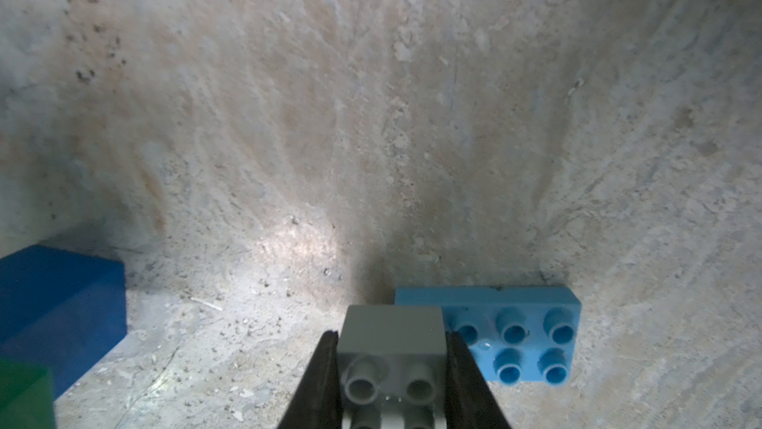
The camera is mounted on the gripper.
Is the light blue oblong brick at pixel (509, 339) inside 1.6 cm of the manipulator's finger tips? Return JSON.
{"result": false}
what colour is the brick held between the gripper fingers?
grey
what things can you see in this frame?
A few toy bricks and part of a dark gripper on a worn, stained surface.
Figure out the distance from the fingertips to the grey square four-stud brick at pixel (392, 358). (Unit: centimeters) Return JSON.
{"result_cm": 1.5}
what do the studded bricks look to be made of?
plastic
